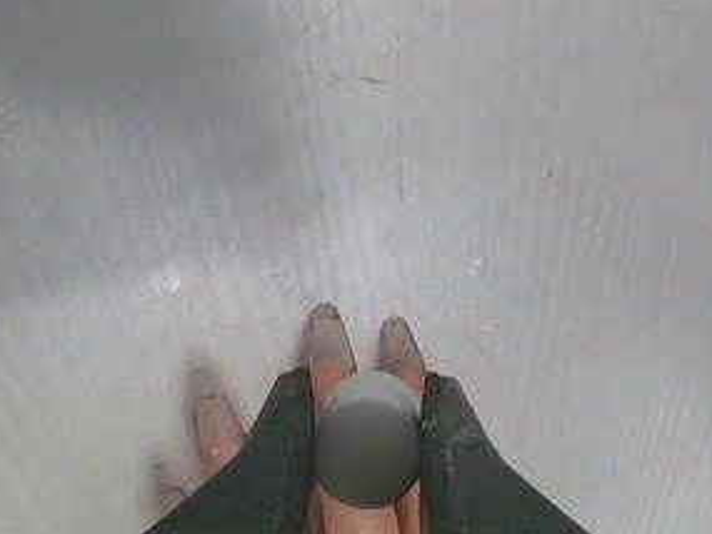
[INFO] 3D dist the point at (298, 213) to the round grey brush cap seen at (370, 442): 2.9 in
[INFO] depth of the point at (356, 175): 7.4 in
[INFO] range to the nails seen at (326, 330): 8.2 in
